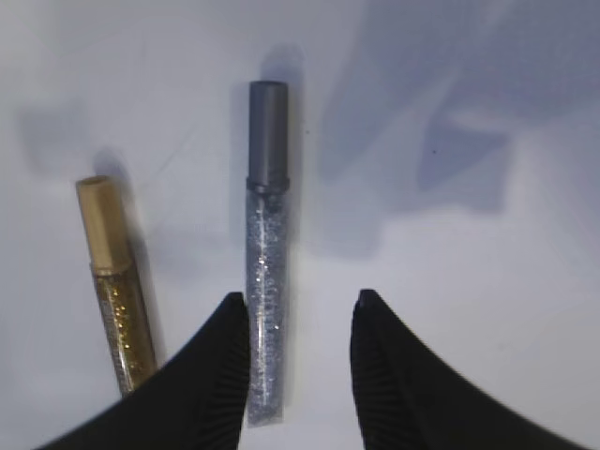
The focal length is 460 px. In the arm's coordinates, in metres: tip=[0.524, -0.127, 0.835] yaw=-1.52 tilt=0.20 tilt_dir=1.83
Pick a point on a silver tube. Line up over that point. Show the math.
Silver tube: at (264, 272)
Going straight down, the gripper lands at: (319, 227)
Gap right in the image ~ -0.017 m
Gap up in the image ~ -0.013 m
Image right, in the arm's axes = (cos(yaw), sin(yaw)) = (cos(-1.52), sin(-1.52)) = (0.051, -0.999)
Image up, in the arm's axes = (-sin(yaw), cos(yaw)) = (0.999, 0.051)
Move = gap right * image right + gap up * image up = -0.017 * (0.051, -0.999) + (-0.013) * (0.999, 0.051) = (-0.014, 0.016) m
Goal = tip + move = (0.524, -0.127) + (-0.014, 0.016) = (0.510, -0.111) m
Length of the move = sqrt((-0.014)**2 + 0.016**2) = 0.021 m
Lined up to begin with (within 0.02 m)? 0.021 >= 0.02, so no
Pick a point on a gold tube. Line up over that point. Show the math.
Gold tube: at (115, 292)
Going straight down, the gripper lands at: (319, 227)
Gap right in the image ~ -0.070 m
Gap up in the image ~ -0.024 m
Image right, in the arm's axes = (cos(yaw), sin(yaw)) = (cos(-1.52), sin(-1.52)) = (0.051, -0.999)
Image up, in the arm's axes = (-sin(yaw), cos(yaw)) = (0.999, 0.051)
Move = gap right * image right + gap up * image up = -0.070 * (0.051, -0.999) + (-0.024) * (0.999, 0.051) = (-0.028, 0.069) m
Goal = tip + move = (0.524, -0.127) + (-0.028, 0.069) = (0.496, -0.058) m
Length of the move = sqrt((-0.028)**2 + 0.069**2) = 0.074 m
Lined up to begin with (within 0.02 m)? 0.074 >= 0.02, so no
